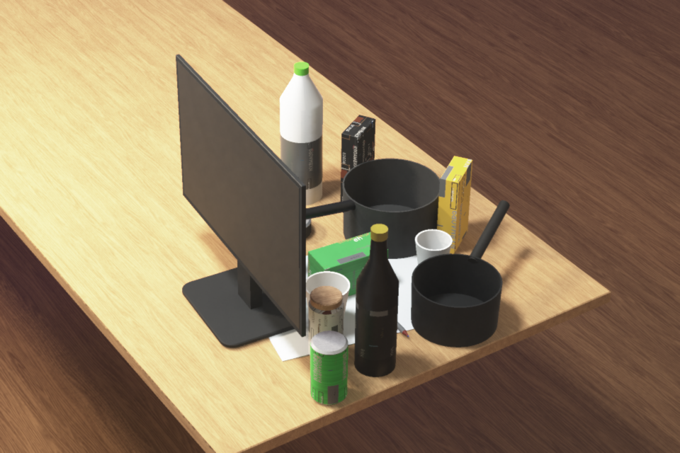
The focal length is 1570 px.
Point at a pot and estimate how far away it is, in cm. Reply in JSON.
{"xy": [458, 289], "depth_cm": 304.1}
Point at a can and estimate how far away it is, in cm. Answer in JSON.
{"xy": [329, 367], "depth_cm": 272.7}
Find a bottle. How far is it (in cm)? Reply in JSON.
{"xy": [376, 310], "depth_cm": 275.9}
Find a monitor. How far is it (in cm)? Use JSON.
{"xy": [241, 219], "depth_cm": 287.0}
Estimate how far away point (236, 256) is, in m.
2.948
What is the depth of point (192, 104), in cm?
294.2
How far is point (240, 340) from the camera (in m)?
2.910
